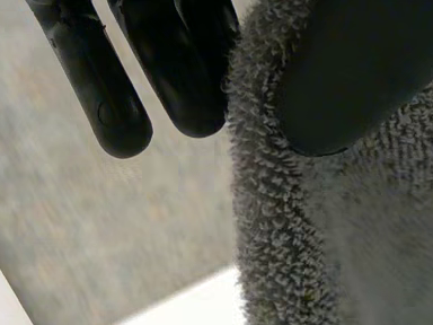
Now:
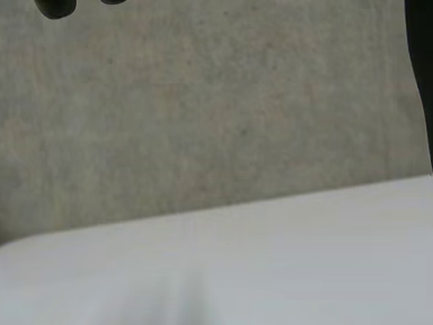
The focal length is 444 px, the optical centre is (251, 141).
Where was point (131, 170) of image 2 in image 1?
[143, 265]
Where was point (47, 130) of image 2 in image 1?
[70, 256]
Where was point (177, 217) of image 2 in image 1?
[190, 289]
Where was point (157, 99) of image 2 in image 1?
[146, 206]
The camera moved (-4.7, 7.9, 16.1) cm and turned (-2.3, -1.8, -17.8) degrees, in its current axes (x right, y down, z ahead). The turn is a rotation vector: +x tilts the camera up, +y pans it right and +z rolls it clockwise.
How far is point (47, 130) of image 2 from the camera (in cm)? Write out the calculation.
Match in image 1: (70, 256)
Lens distortion: small
Without the rotation = (70, 256) rotated by (2.3, 1.8, 17.8) degrees = (64, 179)
Shift in y = 179 − 130 = 49 px
Pixels from centre = 179 − 141 = 38 px
Depth = (focal length × move down − pixels from centre × move ahead) / shift = (444 × 7.9 − 38 × 16.1) / 49 = (3507.6 − 611.8) / 49 = 2895.8 / 49 = 59.1 cm
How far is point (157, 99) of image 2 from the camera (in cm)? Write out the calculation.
Match in image 1: (146, 206)
Lens distortion: small
Without the rotation = (146, 206) rotated by (2.3, 1.8, 17.8) degrees = (149, 155)
Shift in y = 155 − 99 = 56 px
Pixels from centre = 155 − 141 = 14 px
Depth = (focal length × move down − pixels from centre × move ahead) / shift = (444 × 7.9 − 14 × 16.1) / 56 = (3507.6 − 225.4) / 56 = 3282.2 / 56 = 58.6 cm
